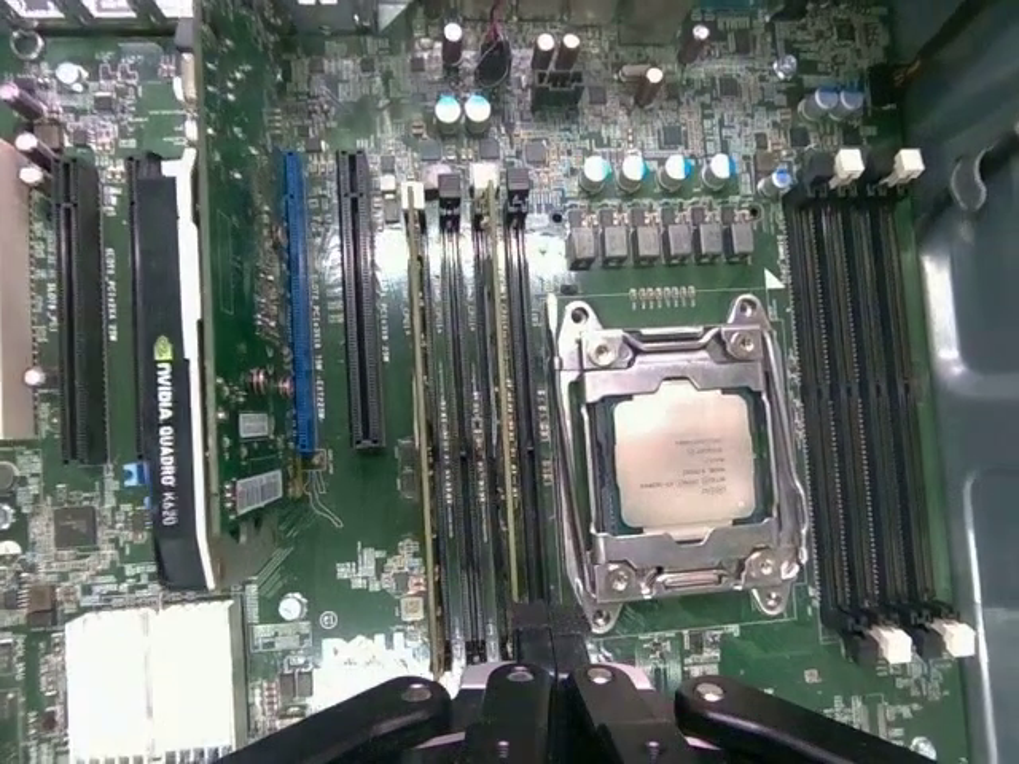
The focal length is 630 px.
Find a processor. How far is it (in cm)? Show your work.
Location: (685, 454)
Opposite edges: (679, 380), (690, 534)
Size in the image = √((690 − 679)² + (534 − 380)²) = 154 px
True size ≈ 4.7 cm
Depth = focal length × true size ÷ size in the image = 630 × 4.7 ÷ 154 = 19.2 cm
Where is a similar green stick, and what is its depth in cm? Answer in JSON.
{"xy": [425, 414], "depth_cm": 19.3}
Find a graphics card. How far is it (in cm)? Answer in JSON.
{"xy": [167, 366], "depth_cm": 12.2}
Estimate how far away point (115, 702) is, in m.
0.171
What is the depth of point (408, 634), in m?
0.190
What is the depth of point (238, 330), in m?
0.137
